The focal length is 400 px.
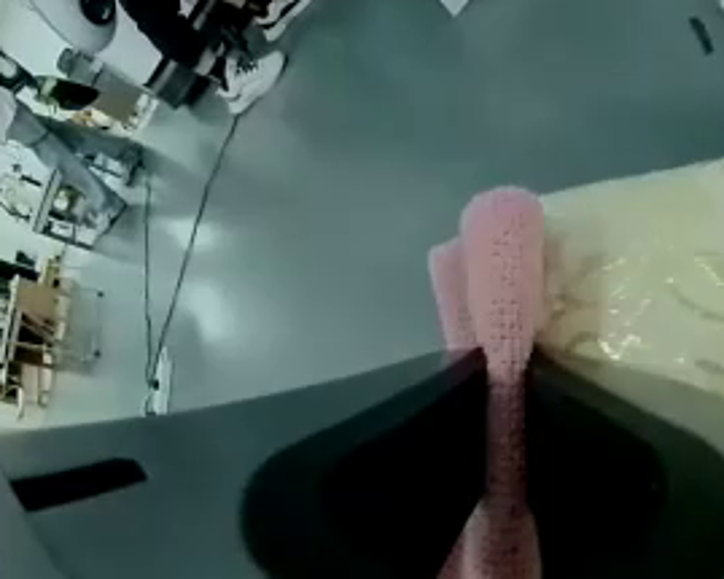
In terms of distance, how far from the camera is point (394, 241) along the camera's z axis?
0.77 metres

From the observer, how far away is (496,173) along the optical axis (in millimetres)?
617

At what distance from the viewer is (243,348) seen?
3.618 feet

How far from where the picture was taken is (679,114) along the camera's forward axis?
0.40m

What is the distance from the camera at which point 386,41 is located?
2.945ft

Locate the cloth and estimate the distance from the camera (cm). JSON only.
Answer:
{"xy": [496, 343], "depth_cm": 10.4}

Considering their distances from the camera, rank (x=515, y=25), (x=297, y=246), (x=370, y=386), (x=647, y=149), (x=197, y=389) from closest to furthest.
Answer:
(x=370, y=386), (x=647, y=149), (x=515, y=25), (x=297, y=246), (x=197, y=389)

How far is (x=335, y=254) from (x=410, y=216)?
0.21 m

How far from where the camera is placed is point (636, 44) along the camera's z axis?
43.9 cm

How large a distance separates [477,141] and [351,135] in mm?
367

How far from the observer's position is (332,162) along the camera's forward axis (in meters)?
0.96

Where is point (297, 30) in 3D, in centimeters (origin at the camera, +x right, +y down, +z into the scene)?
(-27.9, -86.0, 127.7)

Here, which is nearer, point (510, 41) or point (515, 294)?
point (515, 294)

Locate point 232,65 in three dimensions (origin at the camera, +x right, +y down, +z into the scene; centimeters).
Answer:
(-47.5, -70.1, 127.7)

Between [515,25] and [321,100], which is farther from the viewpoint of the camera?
[321,100]

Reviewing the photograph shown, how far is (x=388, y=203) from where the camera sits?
2.603 feet

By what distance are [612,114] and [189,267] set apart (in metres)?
1.38

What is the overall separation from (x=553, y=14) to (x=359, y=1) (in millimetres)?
705
